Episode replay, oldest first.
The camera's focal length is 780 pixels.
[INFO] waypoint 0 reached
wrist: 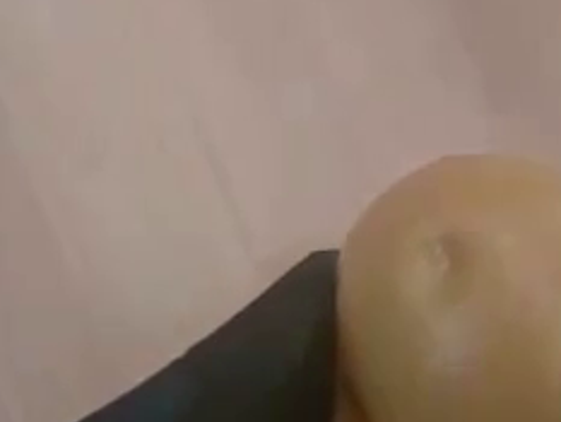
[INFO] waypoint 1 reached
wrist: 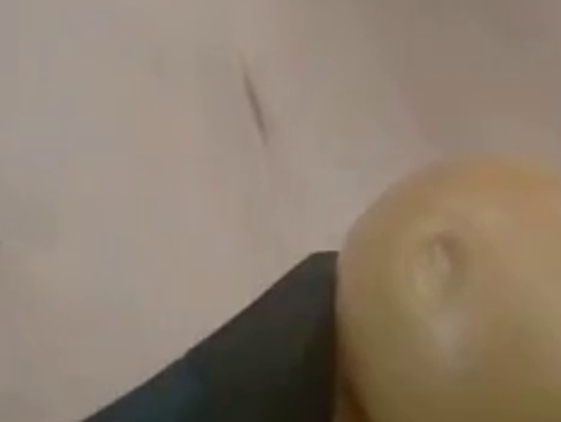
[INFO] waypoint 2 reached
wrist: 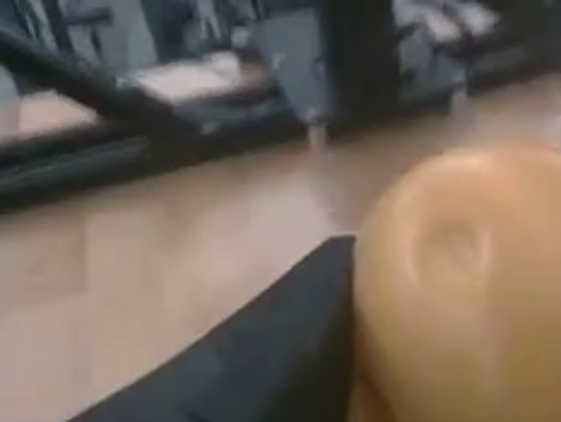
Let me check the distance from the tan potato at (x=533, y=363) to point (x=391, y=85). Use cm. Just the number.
48.8
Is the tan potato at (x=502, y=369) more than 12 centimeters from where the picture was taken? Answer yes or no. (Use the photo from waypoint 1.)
no
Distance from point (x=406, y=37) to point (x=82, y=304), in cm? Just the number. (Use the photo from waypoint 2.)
28.6
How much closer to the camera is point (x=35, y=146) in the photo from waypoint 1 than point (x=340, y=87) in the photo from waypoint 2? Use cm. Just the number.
29.1
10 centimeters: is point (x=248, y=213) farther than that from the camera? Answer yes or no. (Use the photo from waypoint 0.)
yes
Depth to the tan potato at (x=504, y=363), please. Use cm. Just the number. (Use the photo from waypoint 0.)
8.1
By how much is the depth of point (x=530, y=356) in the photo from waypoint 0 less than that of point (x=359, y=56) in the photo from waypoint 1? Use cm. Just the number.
20.0
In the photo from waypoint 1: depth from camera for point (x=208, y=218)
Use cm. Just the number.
25.7
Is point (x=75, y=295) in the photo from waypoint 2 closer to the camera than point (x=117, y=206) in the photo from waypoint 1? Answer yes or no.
no
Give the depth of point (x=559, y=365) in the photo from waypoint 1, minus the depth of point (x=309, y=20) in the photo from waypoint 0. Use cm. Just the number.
-18.7
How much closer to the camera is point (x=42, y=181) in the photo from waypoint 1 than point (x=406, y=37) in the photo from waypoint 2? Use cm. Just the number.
31.0
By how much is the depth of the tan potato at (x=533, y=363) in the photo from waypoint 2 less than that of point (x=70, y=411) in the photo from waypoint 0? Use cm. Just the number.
16.4
